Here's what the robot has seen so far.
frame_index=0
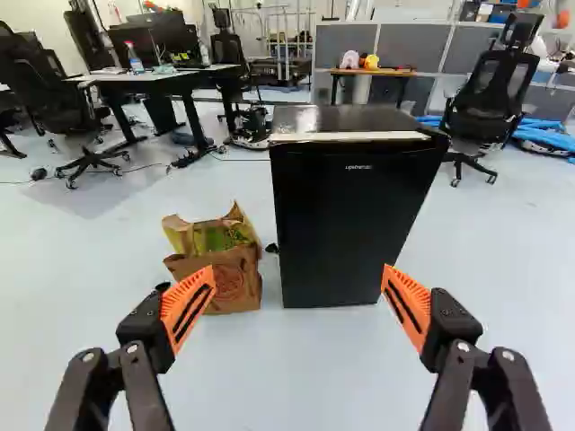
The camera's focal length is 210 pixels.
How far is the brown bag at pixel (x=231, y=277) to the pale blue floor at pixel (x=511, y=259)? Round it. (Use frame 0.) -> approx 160 centimeters
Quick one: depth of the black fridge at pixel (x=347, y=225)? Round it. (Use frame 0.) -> Looks like 70 centimeters.
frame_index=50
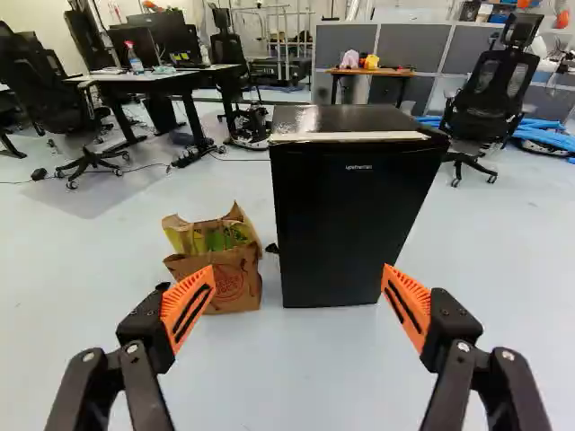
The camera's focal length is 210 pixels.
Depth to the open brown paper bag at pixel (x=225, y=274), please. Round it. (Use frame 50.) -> The depth is 93 centimeters.
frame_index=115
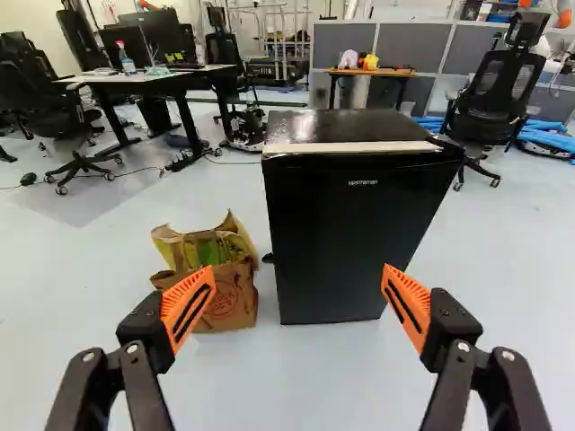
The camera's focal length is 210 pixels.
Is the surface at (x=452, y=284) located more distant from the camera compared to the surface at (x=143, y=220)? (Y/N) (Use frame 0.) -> N
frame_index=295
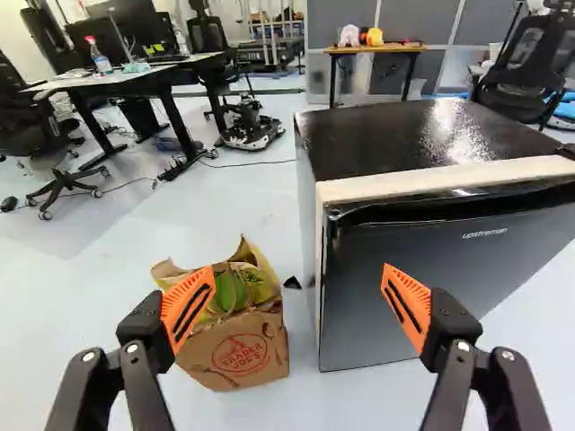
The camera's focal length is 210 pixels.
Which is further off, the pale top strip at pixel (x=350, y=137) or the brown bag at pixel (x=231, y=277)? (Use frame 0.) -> That would be the brown bag.
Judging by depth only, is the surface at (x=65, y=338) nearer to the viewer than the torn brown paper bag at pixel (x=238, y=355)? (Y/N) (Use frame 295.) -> N
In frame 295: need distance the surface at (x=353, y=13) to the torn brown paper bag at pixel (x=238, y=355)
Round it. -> Around 336 centimeters, point to point.
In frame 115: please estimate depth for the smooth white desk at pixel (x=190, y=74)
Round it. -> Approximately 166 centimeters.
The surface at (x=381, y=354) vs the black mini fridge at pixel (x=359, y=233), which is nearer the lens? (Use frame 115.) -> The black mini fridge at pixel (x=359, y=233), I think.
